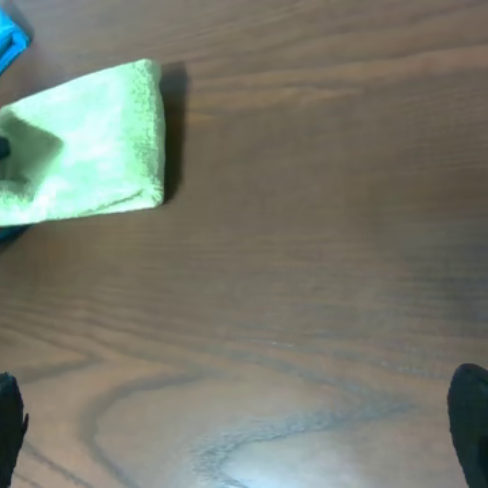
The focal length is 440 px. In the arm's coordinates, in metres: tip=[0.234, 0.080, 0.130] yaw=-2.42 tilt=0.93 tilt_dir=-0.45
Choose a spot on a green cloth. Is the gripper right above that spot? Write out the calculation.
Green cloth: pixel (80, 170)
Spot straight below the gripper: (362, 417)
Offset right in the image: about -0.168 m
Offset up in the image: about 0.163 m
Image right, in the arm's axes = (cos(yaw), sin(yaw)) = (cos(-2.42), sin(-2.42)) = (-0.751, -0.661)
Image up, in the arm's axes = (-sin(yaw), cos(yaw)) = (0.661, -0.751)
Move = offset right * image right + offset up * image up = -0.168 * (-0.751, -0.661) + 0.163 * (0.661, -0.751) = (0.234, -0.011) m
New position = tip + move = (0.234, 0.080) + (0.234, -0.011) = (0.468, 0.069) m
Distance to move = sqrt(0.234^2 + (-0.011)^2) = 0.234 m
Lined up (within 0.02 m)? 0.234 >= 0.02, so no
